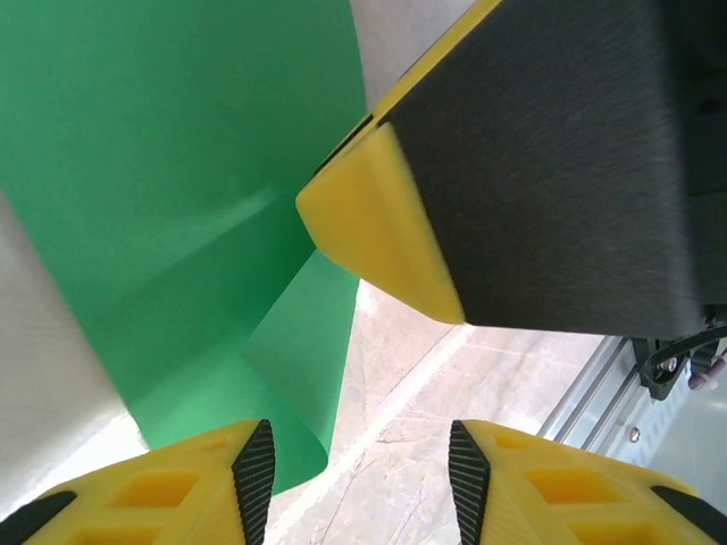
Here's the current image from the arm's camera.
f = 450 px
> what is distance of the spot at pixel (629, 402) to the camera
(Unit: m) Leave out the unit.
0.29
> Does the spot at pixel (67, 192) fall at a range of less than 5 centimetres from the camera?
no
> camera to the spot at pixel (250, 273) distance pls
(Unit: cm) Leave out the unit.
12
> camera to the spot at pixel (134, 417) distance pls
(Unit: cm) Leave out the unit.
11
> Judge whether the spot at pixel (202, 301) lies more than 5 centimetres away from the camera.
yes
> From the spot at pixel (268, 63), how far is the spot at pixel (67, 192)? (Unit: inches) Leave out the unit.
2
